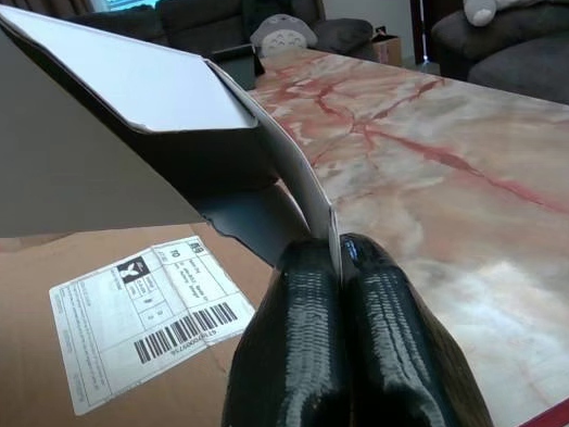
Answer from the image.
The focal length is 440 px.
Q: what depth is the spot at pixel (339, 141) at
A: Estimated at 43.1 centimeters.
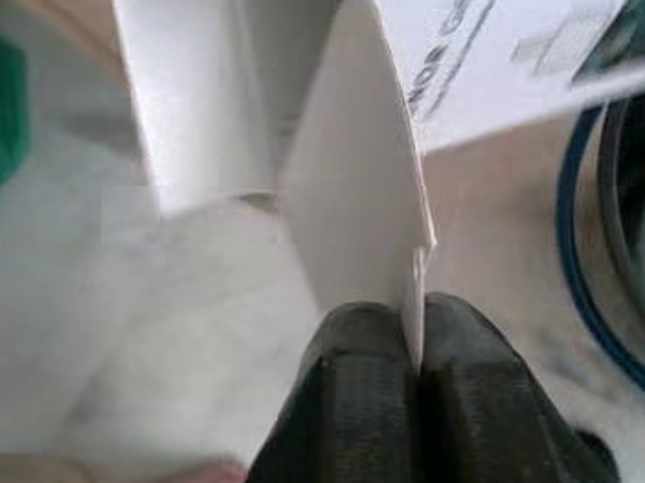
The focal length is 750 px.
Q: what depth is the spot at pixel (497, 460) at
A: Estimated at 6.1 centimeters.
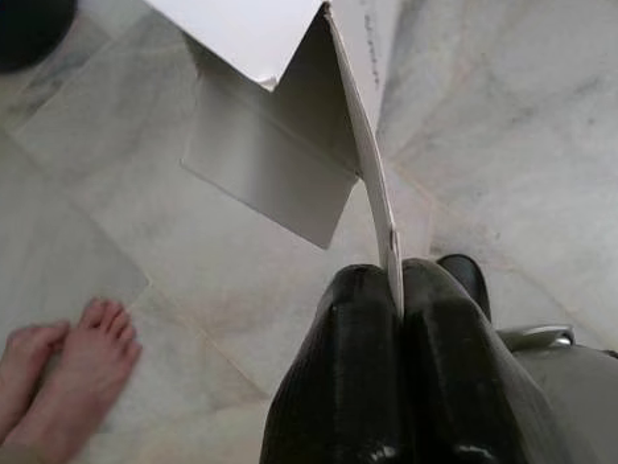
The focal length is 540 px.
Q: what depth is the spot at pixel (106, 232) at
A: Estimated at 74.5 centimeters.
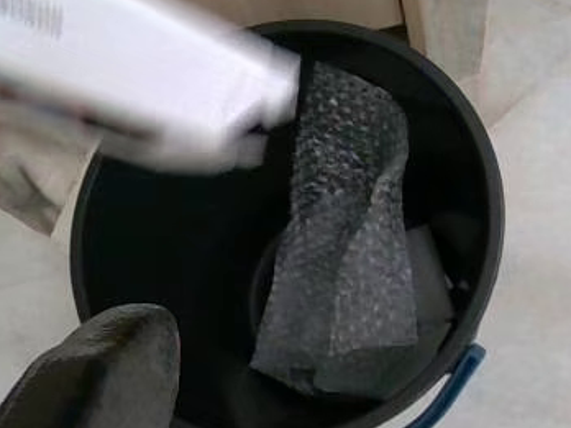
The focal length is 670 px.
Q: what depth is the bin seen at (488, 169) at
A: Estimated at 39.6 centimeters.
